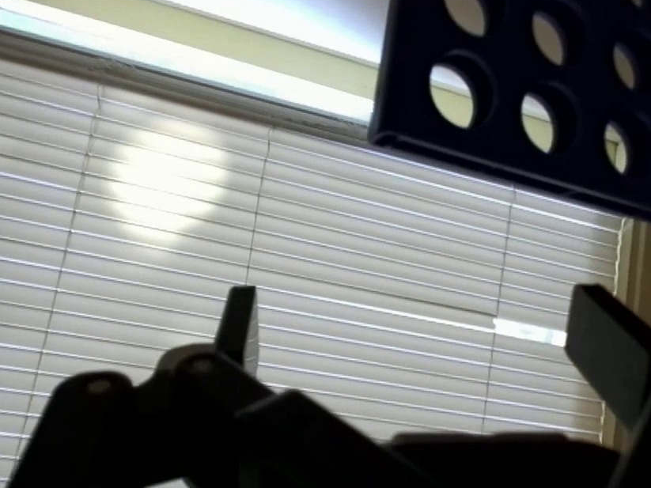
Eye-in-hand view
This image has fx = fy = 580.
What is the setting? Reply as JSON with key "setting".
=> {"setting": "indoors, facing a window with blinds"}
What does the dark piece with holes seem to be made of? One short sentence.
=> It seems to be made of plastic.
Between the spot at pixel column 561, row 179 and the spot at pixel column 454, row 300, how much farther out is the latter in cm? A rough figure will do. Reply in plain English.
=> Close to 52 centimetres.
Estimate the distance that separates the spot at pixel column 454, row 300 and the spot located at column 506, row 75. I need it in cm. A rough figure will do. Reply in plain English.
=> Somewhere around 55 centimetres.
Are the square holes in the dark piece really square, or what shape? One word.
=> Round
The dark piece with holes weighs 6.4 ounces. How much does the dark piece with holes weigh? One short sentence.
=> It weighs 6.4 ounces.
